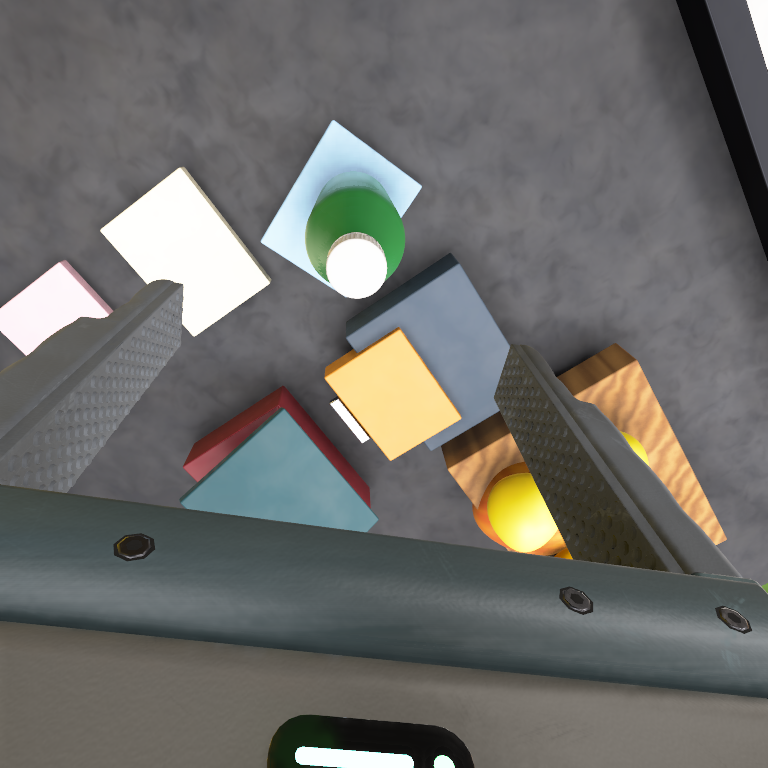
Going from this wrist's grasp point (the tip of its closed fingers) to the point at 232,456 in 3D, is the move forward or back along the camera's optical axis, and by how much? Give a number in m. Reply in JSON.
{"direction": "forward", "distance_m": 0.320}

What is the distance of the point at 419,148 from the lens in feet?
1.696

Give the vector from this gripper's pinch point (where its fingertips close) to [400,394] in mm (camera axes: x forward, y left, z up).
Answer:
(351, -30, -26)

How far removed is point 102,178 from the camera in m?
0.512

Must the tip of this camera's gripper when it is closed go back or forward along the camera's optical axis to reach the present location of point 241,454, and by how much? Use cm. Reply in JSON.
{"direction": "forward", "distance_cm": 32.4}

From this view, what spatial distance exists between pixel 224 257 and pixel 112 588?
51.0 centimetres

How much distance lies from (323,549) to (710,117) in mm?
610

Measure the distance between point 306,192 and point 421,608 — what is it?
49.7 cm

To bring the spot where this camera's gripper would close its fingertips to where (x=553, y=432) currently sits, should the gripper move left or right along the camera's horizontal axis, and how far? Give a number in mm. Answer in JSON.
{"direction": "right", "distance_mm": 63}

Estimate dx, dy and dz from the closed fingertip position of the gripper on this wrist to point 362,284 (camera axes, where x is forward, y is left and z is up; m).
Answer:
(0.103, -0.001, 0.041)

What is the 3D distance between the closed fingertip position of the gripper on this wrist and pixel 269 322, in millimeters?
390

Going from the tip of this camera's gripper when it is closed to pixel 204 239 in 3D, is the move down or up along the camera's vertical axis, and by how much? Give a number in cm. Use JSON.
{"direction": "up", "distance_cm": 12.3}

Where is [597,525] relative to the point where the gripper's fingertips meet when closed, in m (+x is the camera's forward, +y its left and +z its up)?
(-0.076, -0.064, -0.048)

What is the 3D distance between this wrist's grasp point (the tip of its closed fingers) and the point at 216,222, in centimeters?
37.2

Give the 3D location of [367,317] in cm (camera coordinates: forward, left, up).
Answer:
(54.7, 1.6, 6.6)

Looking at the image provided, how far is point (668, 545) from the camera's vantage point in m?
0.111

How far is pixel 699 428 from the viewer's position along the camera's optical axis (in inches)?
26.20

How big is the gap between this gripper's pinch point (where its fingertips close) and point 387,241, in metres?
0.161

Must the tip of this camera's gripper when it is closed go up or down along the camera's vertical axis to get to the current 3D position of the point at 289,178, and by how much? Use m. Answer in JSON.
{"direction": "up", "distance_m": 0.179}

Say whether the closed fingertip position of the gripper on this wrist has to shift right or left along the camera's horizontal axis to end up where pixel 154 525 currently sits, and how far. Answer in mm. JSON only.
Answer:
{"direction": "left", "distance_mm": 17}
